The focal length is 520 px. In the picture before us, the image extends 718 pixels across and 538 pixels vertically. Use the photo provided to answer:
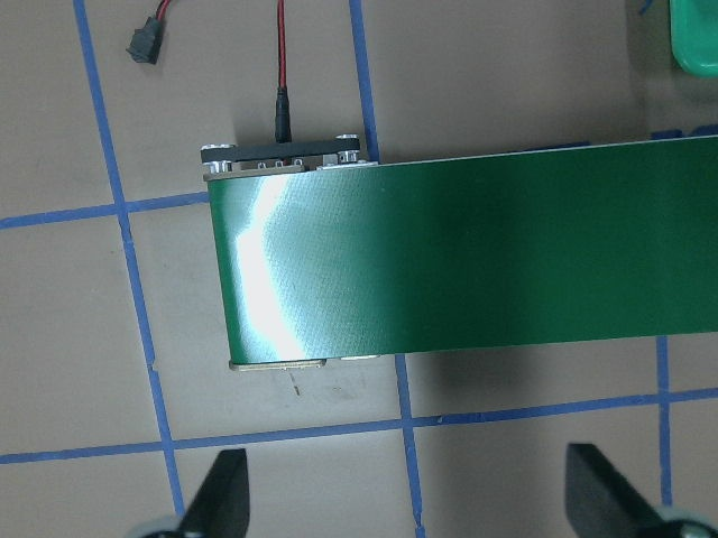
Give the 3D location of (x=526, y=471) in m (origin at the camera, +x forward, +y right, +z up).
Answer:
(0.506, 0.160, -0.195)

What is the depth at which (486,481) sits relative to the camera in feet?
1.674

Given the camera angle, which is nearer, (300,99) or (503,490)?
(300,99)

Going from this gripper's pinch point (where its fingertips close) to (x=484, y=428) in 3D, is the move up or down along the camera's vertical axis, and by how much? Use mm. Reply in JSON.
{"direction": "down", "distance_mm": 94}

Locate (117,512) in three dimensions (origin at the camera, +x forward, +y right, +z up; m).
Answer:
(0.538, -0.254, -0.251)

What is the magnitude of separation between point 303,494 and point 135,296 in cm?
25.7

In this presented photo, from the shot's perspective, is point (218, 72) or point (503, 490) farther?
point (503, 490)

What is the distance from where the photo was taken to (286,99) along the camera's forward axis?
18.01 inches

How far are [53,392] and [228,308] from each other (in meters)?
0.241

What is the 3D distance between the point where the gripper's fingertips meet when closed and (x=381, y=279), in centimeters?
25.3

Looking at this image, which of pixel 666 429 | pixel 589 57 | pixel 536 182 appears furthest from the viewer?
pixel 666 429

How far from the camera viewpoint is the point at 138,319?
1.645ft

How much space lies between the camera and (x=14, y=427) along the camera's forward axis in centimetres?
52.8

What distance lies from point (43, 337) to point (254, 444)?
9.13 inches

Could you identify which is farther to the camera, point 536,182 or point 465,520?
point 465,520

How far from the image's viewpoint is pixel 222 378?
1.663ft

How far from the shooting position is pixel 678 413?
19.20 inches

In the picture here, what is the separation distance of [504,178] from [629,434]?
0.288 metres

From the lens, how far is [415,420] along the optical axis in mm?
504

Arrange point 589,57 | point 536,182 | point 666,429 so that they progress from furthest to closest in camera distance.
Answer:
1. point 666,429
2. point 589,57
3. point 536,182

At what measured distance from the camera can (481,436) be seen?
0.502 meters

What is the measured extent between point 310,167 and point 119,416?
318 mm

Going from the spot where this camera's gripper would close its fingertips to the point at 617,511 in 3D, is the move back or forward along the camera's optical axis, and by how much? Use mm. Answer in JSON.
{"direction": "back", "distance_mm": 46}

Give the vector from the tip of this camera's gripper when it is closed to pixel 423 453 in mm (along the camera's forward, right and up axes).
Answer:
(348, 48, -121)

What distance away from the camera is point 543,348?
484 millimetres

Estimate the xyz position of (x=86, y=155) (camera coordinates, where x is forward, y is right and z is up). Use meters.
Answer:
(0.477, -0.253, 0.107)

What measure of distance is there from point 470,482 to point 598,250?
0.262 meters
